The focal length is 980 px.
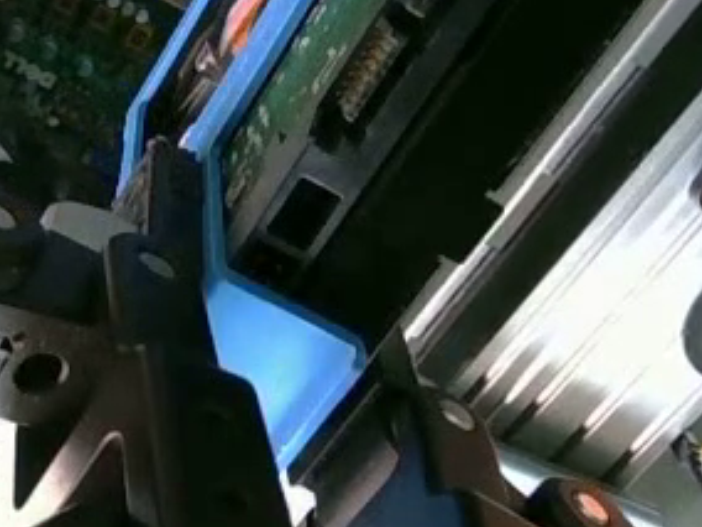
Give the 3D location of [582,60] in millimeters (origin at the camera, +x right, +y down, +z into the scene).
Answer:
(26, -23, 120)

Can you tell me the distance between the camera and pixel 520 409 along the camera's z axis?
2.031ft

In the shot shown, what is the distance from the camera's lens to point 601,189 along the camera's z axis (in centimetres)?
35.1

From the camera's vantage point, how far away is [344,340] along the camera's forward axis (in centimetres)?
13.0

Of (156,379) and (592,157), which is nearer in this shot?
(156,379)

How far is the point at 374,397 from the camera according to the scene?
133mm

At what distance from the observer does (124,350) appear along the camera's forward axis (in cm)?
9.5

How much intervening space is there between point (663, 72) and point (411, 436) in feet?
0.812

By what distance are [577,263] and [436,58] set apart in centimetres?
46.9

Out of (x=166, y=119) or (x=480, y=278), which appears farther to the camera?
(x=480, y=278)

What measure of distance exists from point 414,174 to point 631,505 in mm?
561

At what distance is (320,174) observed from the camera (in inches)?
4.95

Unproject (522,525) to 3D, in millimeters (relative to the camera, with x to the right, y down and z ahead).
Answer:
(18, 27, 105)

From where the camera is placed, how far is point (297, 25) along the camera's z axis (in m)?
0.151

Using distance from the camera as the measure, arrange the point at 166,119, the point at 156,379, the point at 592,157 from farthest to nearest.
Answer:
the point at 592,157 > the point at 166,119 > the point at 156,379

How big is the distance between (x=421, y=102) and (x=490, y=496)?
0.047 metres

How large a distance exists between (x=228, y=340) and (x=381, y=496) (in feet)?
0.093

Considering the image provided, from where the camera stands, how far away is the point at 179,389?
0.089 m

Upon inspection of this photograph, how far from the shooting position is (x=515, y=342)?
0.594 metres

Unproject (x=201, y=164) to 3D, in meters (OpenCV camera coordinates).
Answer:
(-0.023, -0.015, 0.153)

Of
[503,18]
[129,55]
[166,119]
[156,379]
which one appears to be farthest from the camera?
[129,55]

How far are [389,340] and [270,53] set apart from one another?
48 millimetres
